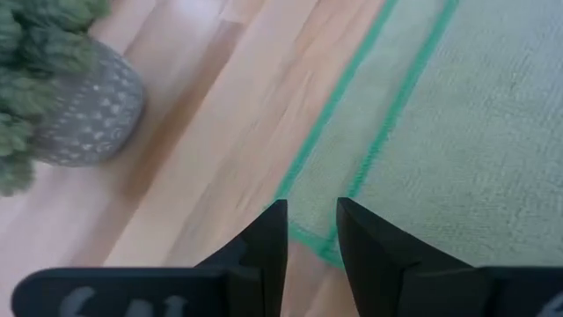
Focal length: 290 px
Pixel (110, 92) — depth, in mm?
about 183 millimeters
Compare the depth of pixel (325, 140) and pixel (91, 157); which is closer to the camera?
pixel (325, 140)
Who's closer to the camera, pixel (544, 68) or pixel (361, 232)?
pixel (361, 232)
how far pixel (95, 103) from pixel (266, 179)
Measure in mm.
about 119 millimeters
Report the depth value at pixel (266, 179). Measure in mm.
about 158 millimeters
What distance is pixel (95, 103) from the camera at, in mm?
about 177 millimeters
Compute the norm of the vector from pixel (325, 140) to pixel (91, 157). Measure in mm.
about 160 millimeters
